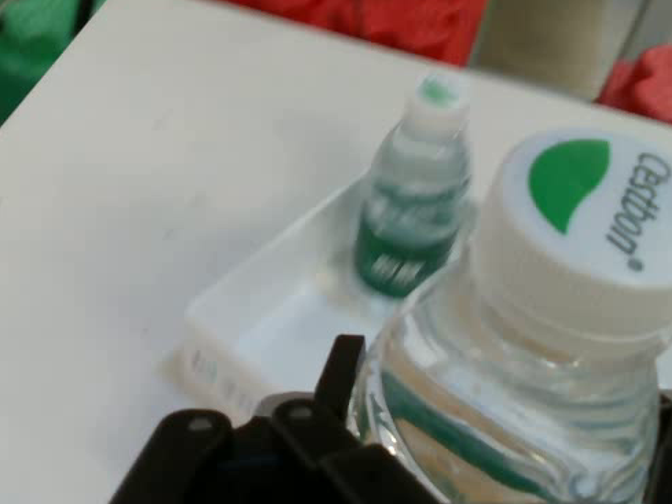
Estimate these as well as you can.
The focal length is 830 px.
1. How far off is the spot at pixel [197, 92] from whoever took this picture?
Approx. 0.689 m
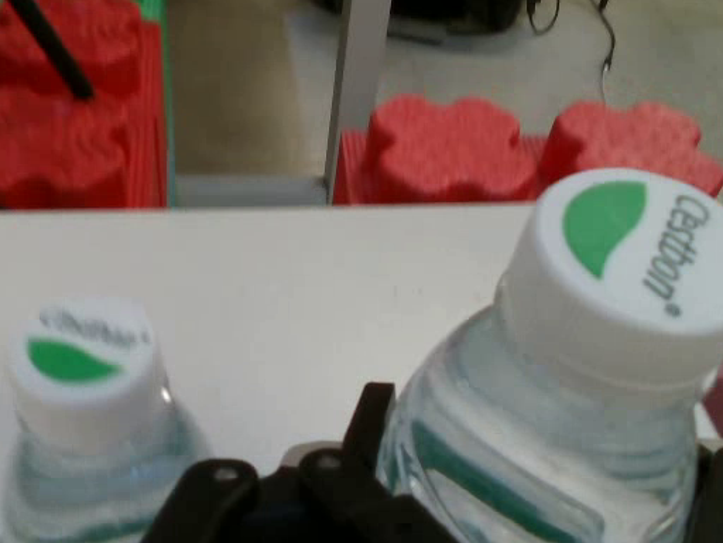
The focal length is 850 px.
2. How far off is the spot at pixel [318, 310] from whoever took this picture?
Approx. 0.466 m
